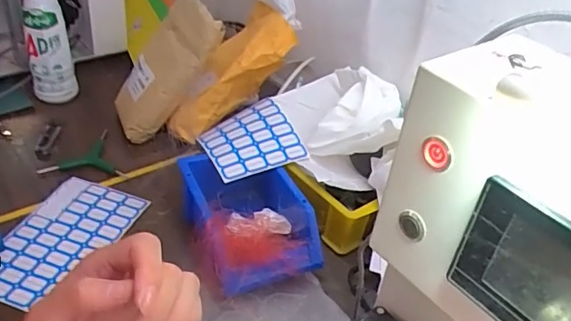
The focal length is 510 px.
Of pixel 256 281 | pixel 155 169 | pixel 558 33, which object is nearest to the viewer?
pixel 558 33

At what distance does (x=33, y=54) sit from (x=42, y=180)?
0.206m

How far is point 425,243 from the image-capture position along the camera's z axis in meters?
0.343

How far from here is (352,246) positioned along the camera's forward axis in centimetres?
64.6

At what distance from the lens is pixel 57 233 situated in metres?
0.611

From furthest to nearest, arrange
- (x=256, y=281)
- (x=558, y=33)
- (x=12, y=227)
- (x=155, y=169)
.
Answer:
(x=155, y=169) > (x=12, y=227) > (x=256, y=281) > (x=558, y=33)

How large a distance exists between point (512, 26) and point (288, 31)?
41.7cm

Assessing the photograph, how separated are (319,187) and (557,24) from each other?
34.2 cm

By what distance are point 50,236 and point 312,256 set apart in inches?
12.26

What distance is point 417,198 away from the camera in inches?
13.17

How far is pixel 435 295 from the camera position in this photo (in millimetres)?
353

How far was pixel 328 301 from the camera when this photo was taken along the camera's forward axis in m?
0.583

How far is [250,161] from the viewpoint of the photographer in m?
0.637

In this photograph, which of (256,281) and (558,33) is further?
(256,281)

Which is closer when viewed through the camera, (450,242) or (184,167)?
(450,242)

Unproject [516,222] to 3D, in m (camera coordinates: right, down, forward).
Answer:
(0.123, 0.033, 0.273)

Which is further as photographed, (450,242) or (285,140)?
(285,140)

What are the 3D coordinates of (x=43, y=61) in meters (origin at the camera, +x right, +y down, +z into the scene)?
(-0.358, -0.146, 0.759)

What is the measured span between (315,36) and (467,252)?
0.558m

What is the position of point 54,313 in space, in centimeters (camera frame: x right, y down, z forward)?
(-13.0, 8.6, 28.8)

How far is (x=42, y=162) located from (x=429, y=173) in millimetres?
573

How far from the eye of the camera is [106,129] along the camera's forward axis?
779 millimetres

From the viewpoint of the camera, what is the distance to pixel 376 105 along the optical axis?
0.669 m
